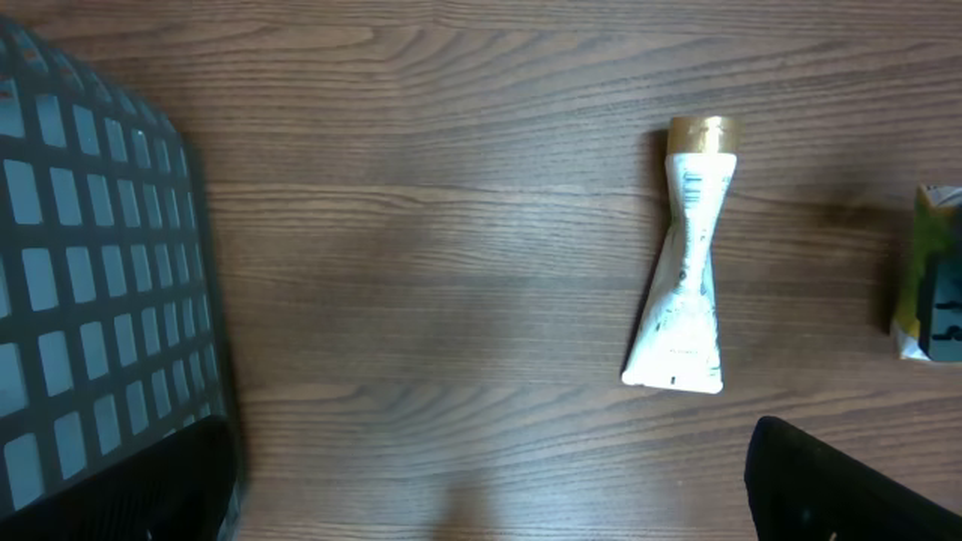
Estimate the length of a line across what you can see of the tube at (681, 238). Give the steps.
Actual span: about 20.5 cm
Edges: (672, 389), (690, 117)
Span in the image = sqrt((690 - 672)^2 + (389 - 117)^2) = 273 px
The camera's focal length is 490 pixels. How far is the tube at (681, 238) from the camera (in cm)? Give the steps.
Distance from the camera = focal length * actual span / span in the image = 490 * 20.5 / 273 = 36.8 cm
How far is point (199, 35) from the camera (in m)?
0.381
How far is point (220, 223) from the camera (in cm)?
39.2
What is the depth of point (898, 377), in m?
0.404
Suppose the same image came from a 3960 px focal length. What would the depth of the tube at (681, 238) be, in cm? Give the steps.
Distance from the camera = focal length * actual span / span in the image = 3960 * 20.5 / 273 = 297.4 cm
